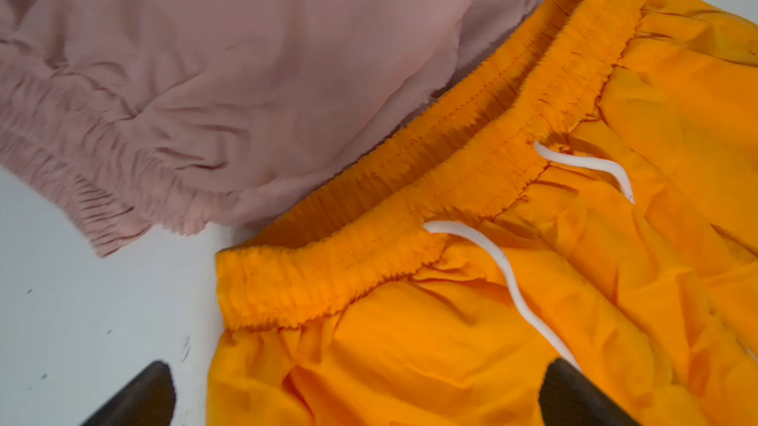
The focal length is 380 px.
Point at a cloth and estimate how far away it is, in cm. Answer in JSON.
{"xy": [382, 361], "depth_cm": 18.4}
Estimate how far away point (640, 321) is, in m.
0.201
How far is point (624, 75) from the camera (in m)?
0.222
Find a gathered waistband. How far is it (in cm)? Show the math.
Position in the image: (456, 166)
Edge pixels: (237, 329), (640, 10)
Apparent span = √((640 − 237)² + (329 − 10)²) = 514 px
Physical span ≈ 28.5 cm
Depth = focal length × physical span / apparent span = 380 × 28.5 / 514 = 21.1 cm
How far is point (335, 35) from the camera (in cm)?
20.4
